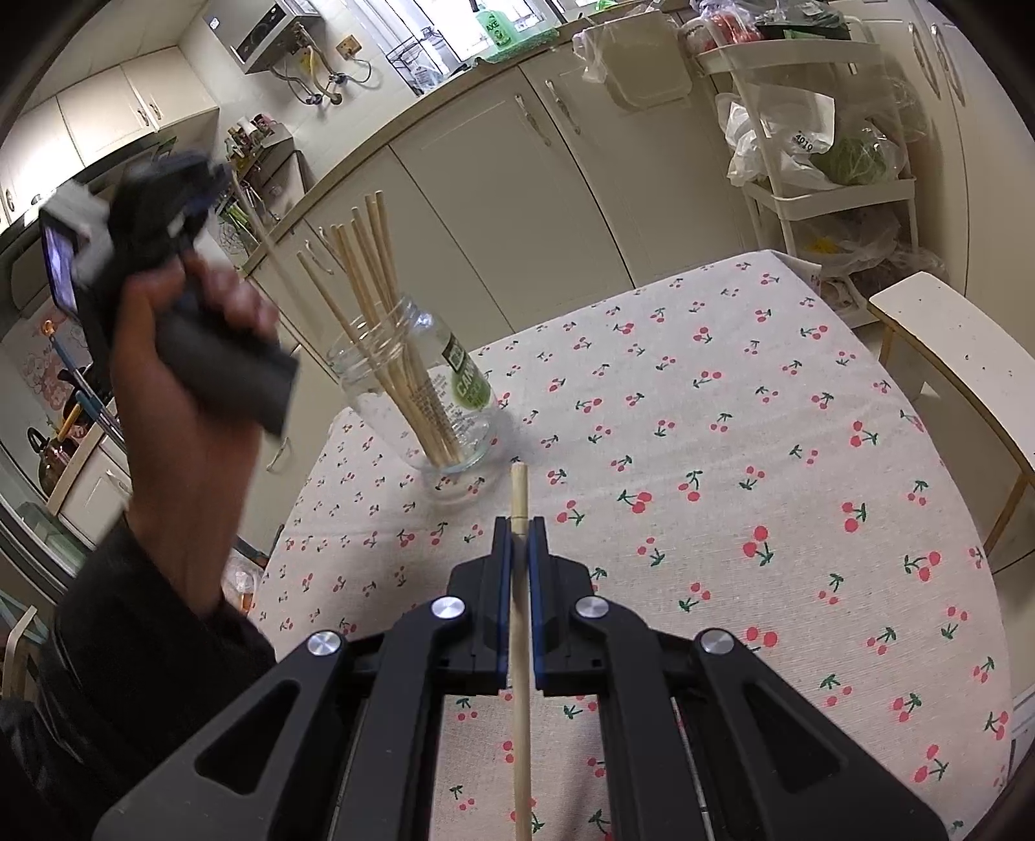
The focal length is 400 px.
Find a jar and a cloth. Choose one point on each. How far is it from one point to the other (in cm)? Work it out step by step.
Jar: pixel (411, 381), depth: about 22.9 cm
Cloth: pixel (735, 468), depth: about 17.4 cm
Offset in the image plane: about 17.6 cm
Depth offset = 22.9 - 17.4 = 5.5 cm
Distance = sqrt(offset in the image plane^2 + depth offset^2) = sqrt(17.6^2 + 5.5^2) = 18.4 cm
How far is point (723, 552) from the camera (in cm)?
15.1
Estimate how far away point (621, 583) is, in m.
0.167
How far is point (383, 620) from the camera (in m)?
0.220
